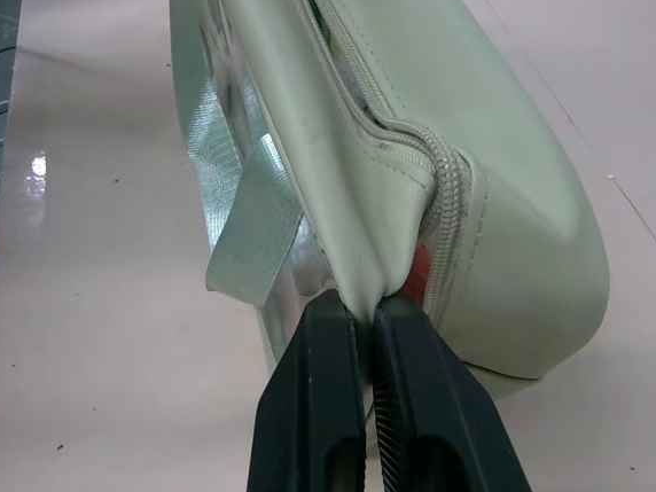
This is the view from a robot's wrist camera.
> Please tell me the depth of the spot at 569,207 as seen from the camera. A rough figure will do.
About 107 mm from the camera.
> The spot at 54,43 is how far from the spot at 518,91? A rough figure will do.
They're about 343 mm apart.
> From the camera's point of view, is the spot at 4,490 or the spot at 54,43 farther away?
The spot at 54,43 lies farther out.
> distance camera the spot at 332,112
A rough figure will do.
Around 96 mm.
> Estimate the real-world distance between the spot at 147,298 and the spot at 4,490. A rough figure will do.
About 104 mm.
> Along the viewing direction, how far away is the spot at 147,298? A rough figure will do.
236 mm or so.
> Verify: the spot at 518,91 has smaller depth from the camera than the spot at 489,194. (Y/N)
N
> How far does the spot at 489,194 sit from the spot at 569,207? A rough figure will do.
About 25 mm, straight-line.
